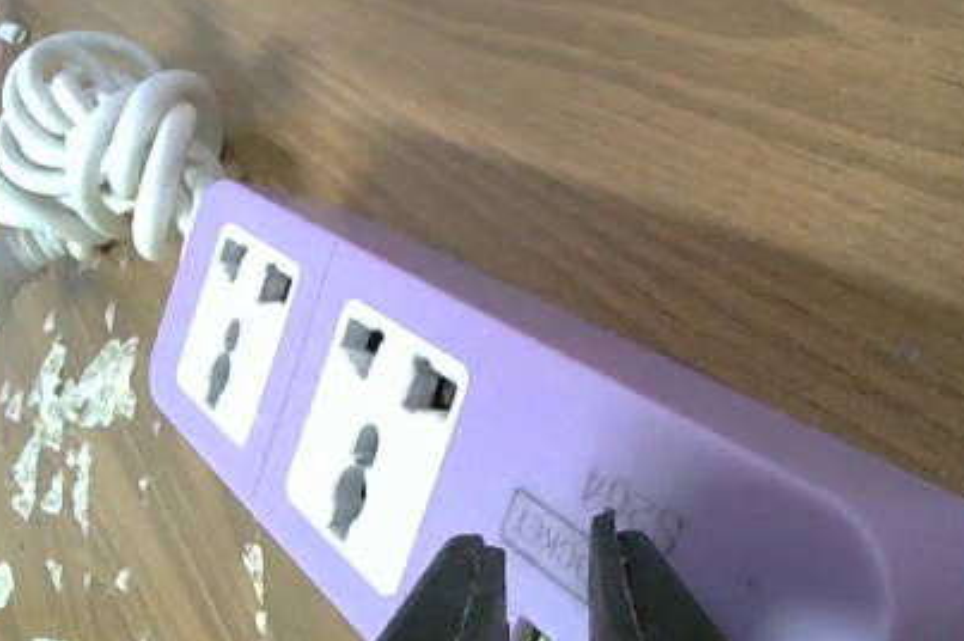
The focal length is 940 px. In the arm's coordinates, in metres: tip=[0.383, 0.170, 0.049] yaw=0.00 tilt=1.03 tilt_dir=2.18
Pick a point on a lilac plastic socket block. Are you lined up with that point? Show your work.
Lilac plastic socket block: pixel (862, 589)
Going straight down, the gripper lands at: (604, 584)
Offset right in the picture ≈ 0.030 m
Offset up in the picture ≈ -0.001 m
Picture right, in the arm's axes = (cos(yaw), sin(yaw)) = (cos(0.00), sin(0.00)) = (1.000, 0.000)
Picture up, in the arm's axes = (-sin(yaw), cos(yaw)) = (0.000, 1.000)
Move = offset right · picture right + offset up · picture up = 0.030 · (1.000, 0.000) + (-0.001) · (0.000, 1.000) = (0.030, -0.001) m
Target = tip + move = (0.383, 0.170) + (0.030, -0.001) = (0.413, 0.169) m
Distance to move = √(0.030² + (-0.001)²) = 0.030 m
Lined up (within 0.02 m)? 0.030 ≥ 0.02, so no
